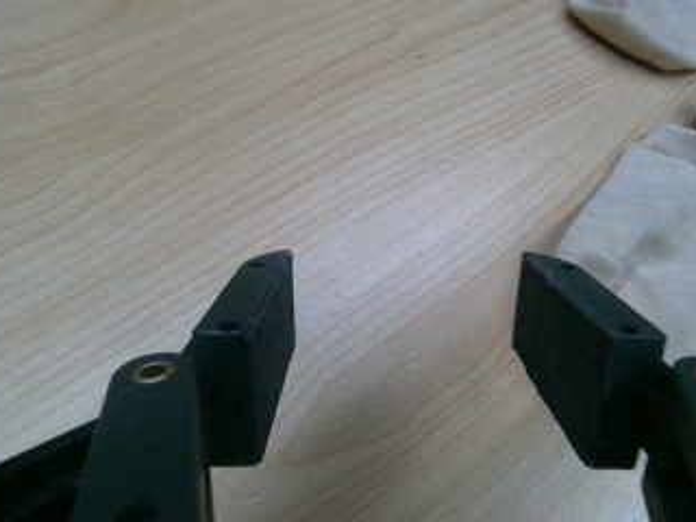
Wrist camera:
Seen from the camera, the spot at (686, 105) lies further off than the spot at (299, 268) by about 0.05 meters.
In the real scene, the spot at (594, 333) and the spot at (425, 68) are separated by 0.17 meters, point to point.
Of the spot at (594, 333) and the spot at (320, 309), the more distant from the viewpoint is the spot at (320, 309).
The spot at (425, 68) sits 0.21 meters from the camera.
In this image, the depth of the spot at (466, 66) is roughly 0.21 meters.
